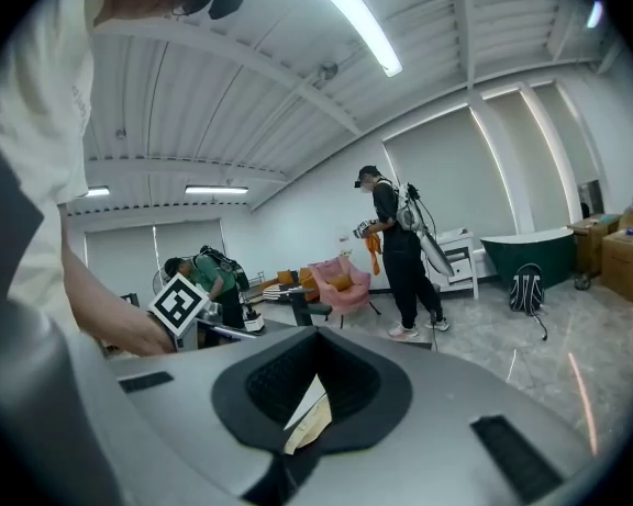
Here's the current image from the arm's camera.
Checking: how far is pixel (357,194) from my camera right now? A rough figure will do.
289 centimeters

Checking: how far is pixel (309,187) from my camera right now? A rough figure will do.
352 centimeters

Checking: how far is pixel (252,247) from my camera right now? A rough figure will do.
492 centimeters

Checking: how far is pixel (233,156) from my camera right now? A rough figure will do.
239 centimeters

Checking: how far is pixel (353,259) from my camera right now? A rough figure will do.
314 centimeters

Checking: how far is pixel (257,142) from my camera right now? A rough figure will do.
226 centimeters

